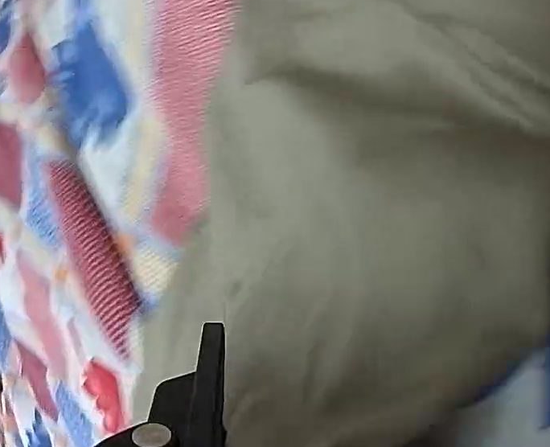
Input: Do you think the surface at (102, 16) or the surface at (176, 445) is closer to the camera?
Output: The surface at (176, 445).
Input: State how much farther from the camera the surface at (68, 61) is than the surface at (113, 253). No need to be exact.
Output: 2 in.
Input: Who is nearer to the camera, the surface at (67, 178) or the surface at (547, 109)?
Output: The surface at (547, 109).
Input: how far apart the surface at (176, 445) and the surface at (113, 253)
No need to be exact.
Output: 8 in.
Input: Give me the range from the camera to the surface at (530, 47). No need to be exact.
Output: 3 in.
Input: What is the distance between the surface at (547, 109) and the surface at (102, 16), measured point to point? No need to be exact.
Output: 10 in.
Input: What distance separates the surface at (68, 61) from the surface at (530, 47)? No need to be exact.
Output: 12 in.
